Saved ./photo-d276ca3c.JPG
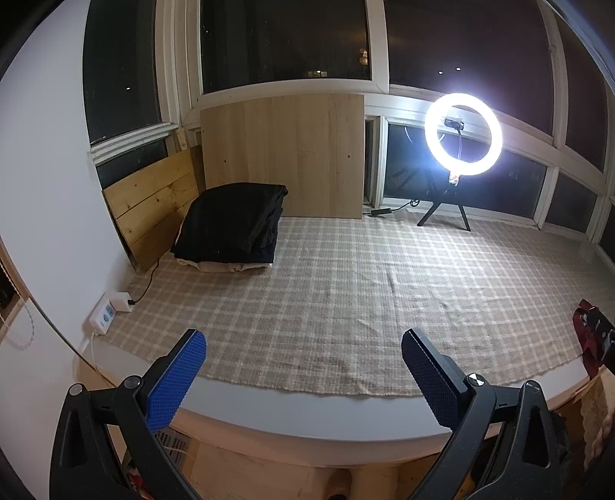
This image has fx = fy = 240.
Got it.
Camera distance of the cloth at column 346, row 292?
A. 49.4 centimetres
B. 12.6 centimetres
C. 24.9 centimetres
A
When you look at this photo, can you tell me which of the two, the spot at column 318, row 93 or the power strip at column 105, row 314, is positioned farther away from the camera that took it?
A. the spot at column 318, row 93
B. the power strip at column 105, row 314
A
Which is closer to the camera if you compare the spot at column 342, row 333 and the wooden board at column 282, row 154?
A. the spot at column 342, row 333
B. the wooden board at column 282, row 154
A
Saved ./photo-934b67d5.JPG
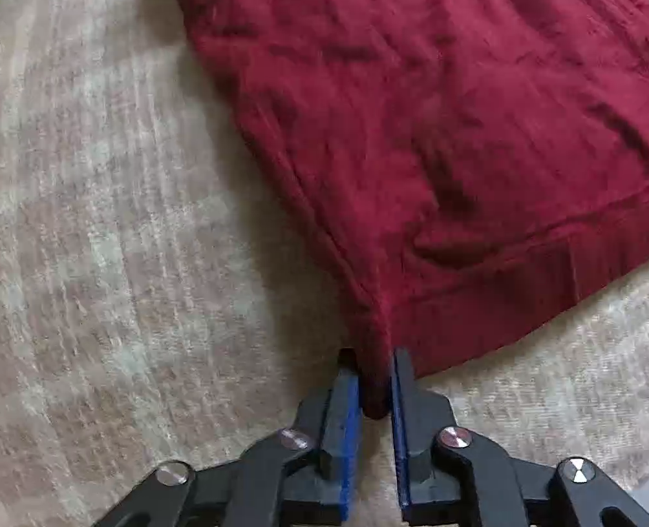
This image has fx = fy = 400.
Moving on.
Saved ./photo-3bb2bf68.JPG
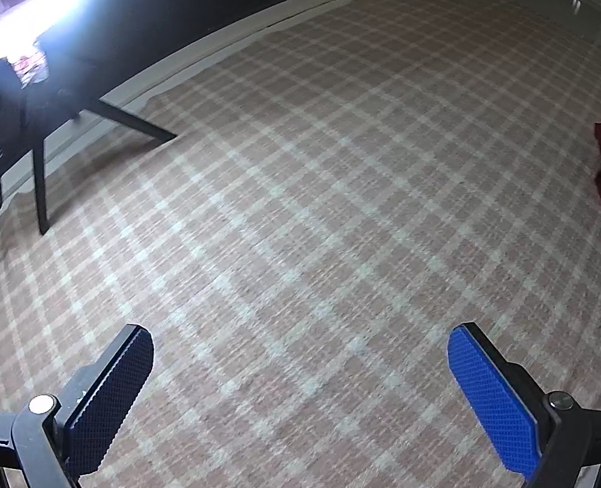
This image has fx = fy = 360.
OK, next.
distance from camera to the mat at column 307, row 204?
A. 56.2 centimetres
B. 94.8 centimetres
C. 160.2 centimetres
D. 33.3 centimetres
D
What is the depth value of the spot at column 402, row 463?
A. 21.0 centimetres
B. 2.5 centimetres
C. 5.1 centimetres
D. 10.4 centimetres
A
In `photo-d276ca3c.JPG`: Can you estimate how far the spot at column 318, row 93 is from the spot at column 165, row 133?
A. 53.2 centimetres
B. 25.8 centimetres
A
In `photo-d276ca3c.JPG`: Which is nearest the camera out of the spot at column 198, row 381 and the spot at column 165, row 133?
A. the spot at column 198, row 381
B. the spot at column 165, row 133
A
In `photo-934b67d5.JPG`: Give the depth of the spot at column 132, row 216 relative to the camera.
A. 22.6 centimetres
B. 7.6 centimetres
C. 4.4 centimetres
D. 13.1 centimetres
D
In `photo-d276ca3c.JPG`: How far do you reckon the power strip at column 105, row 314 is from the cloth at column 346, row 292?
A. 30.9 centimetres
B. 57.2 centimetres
B
